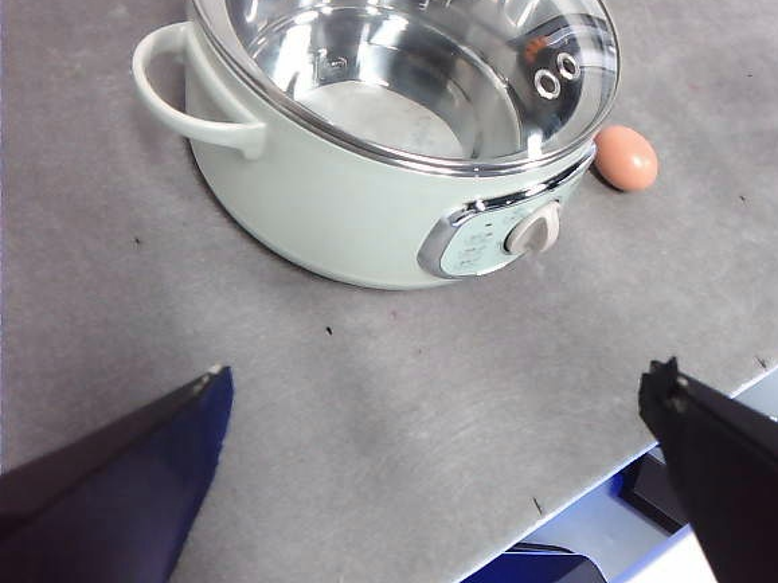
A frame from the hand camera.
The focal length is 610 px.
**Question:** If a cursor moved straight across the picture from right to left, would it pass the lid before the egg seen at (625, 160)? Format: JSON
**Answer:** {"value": "no"}

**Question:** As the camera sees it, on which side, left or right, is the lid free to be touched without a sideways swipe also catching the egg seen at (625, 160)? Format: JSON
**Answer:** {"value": "left"}

